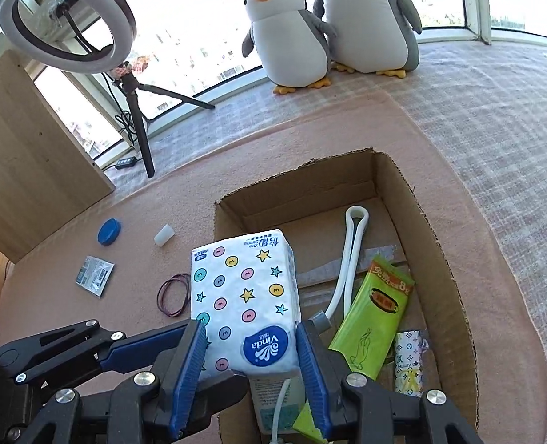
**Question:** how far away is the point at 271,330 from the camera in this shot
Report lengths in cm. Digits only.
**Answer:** 11.3

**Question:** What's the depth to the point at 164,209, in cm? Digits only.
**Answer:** 39.5

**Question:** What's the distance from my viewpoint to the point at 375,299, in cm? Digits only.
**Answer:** 19.6

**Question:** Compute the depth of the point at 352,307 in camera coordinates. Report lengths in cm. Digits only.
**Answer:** 19.2

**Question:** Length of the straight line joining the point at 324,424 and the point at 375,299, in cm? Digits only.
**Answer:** 14.8

